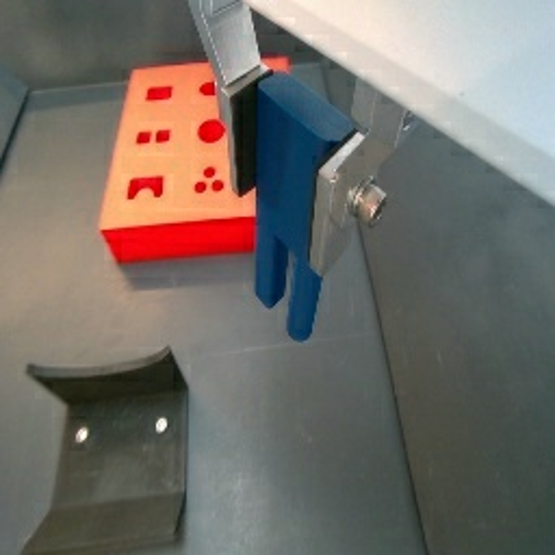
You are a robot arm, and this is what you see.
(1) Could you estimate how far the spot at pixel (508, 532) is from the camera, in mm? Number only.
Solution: 240
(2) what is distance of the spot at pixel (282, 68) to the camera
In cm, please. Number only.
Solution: 48.7
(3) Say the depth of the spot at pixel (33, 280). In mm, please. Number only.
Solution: 404
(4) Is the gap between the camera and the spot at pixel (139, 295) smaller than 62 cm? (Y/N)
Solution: Y
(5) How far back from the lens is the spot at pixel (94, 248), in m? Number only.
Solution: 0.422
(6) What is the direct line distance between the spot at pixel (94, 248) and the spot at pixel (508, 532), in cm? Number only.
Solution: 46.2
